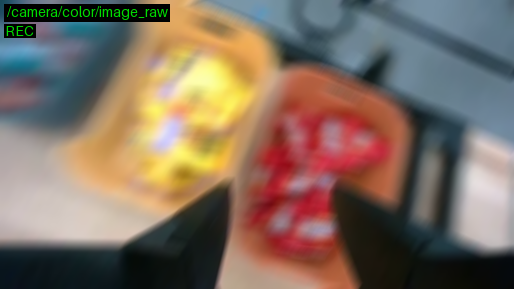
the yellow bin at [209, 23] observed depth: 11.3 in
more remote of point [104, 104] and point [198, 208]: point [104, 104]
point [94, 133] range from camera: 9.8 in
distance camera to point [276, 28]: 54.8 in
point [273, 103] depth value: 11.2 in
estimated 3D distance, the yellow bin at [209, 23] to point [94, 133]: 6.5 in
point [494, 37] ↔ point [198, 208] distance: 94.0 in
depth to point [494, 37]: 67.3 in
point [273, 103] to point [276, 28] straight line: 49.3 in
